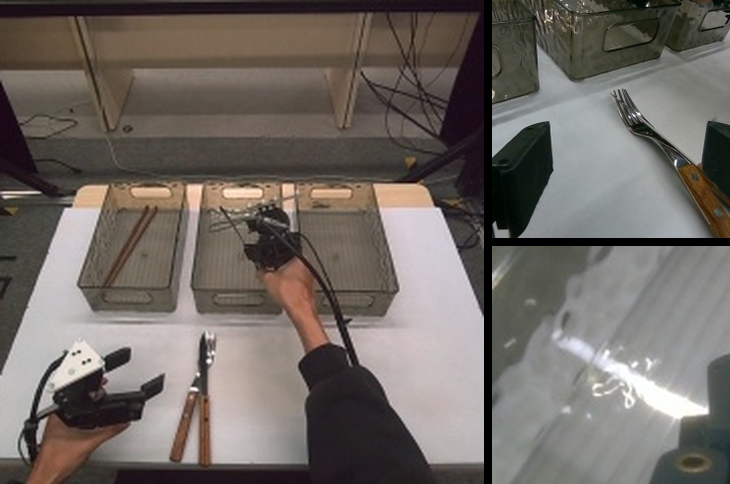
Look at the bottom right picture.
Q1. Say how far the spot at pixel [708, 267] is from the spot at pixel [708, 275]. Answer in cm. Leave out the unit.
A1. 0.5

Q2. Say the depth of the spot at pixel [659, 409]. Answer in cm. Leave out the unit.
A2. 19.3

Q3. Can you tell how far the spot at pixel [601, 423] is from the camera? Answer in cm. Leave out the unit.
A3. 19.8

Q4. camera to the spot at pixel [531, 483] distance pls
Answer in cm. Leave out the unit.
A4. 19.7

